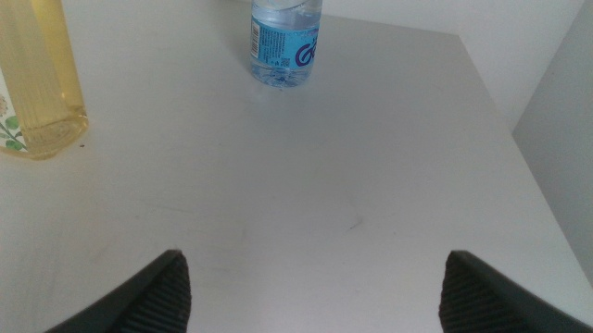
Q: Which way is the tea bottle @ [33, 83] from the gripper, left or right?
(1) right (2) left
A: 2
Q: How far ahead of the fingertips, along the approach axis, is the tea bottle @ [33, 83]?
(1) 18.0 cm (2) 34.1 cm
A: 1
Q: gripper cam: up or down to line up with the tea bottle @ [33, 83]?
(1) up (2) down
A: 1
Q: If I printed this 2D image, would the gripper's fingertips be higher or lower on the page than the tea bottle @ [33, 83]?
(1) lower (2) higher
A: 1
